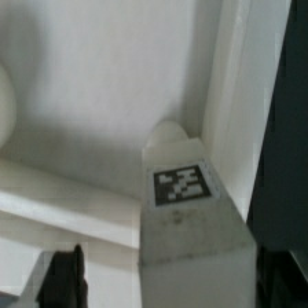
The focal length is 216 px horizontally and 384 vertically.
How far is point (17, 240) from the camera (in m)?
0.125
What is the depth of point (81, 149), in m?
0.138
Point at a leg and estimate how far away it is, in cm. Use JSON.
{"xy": [179, 186], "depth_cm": 8.4}
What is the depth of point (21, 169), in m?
0.134
